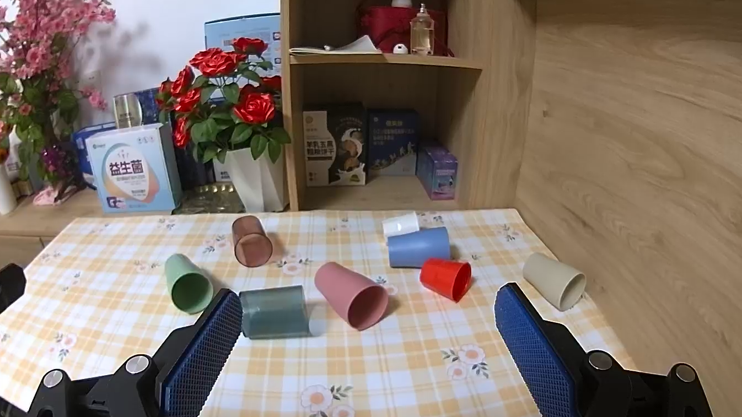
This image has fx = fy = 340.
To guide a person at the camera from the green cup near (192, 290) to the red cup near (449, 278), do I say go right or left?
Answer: right
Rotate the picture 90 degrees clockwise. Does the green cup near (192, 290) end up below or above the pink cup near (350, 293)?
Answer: above
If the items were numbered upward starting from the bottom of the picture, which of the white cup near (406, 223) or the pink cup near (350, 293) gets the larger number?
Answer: the white cup
